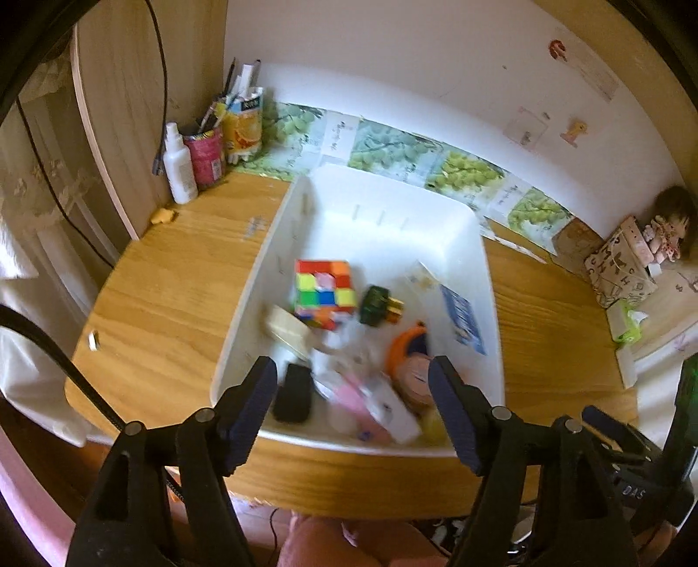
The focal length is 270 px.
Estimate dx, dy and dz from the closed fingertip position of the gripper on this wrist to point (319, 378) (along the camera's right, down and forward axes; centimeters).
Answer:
(-2.8, 4.4, 10.3)

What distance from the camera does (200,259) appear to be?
30.5cm

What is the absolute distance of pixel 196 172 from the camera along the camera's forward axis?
33.3 cm

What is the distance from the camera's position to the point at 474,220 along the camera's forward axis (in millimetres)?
320

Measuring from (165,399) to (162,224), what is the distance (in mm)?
252

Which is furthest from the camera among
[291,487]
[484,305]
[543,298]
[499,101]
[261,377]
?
[543,298]

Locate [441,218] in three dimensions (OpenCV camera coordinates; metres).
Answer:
(0.129, -0.103, 0.354)

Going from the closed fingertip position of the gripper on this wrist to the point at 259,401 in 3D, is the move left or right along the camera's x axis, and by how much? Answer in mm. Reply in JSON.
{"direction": "left", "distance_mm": 33}

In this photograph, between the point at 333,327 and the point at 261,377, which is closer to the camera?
the point at 261,377

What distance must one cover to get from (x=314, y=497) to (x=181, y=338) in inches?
8.67

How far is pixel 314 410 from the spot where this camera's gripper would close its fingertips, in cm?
14.4

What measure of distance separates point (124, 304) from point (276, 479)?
0.906ft

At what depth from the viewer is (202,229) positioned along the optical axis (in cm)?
32.9

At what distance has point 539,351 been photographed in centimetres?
34.5

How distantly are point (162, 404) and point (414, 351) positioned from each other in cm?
27.6

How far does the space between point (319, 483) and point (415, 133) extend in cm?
51.9

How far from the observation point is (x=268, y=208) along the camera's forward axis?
371mm

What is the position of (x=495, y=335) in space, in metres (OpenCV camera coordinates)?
(0.143, 0.043, 0.234)

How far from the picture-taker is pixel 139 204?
0.266 metres

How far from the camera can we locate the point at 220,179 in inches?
14.84

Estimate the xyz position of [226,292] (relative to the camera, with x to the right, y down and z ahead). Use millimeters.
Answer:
(-147, 0, 293)

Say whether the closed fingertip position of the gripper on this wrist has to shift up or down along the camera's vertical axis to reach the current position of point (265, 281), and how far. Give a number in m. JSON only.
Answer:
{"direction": "up", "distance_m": 0.044}

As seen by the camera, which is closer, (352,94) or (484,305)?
(484,305)

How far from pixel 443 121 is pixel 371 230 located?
23.6 cm

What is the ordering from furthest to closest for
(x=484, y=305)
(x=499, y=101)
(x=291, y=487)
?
1. (x=499, y=101)
2. (x=484, y=305)
3. (x=291, y=487)

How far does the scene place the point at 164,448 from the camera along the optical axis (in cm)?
5.7

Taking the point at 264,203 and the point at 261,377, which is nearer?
the point at 261,377
